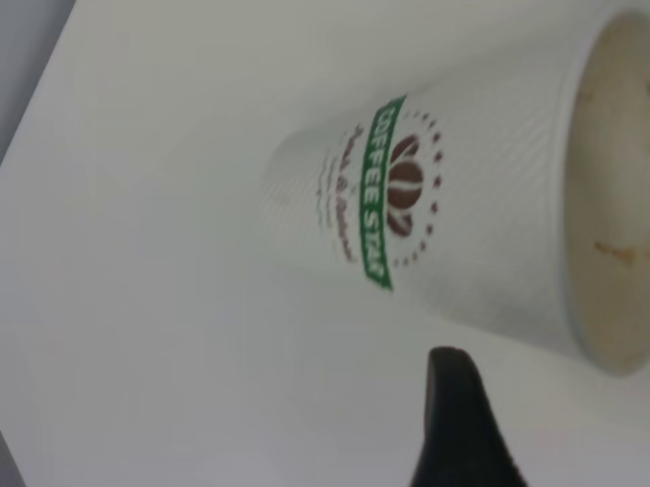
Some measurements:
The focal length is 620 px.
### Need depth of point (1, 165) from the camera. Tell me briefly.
Looks like 0.49 metres.

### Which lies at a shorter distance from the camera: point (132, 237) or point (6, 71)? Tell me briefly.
That's point (132, 237).

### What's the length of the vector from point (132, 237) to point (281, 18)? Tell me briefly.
About 0.18 metres, straight-line.

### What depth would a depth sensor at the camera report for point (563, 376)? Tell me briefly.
0.25 metres or so.

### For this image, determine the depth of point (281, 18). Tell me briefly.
Roughly 0.30 metres.

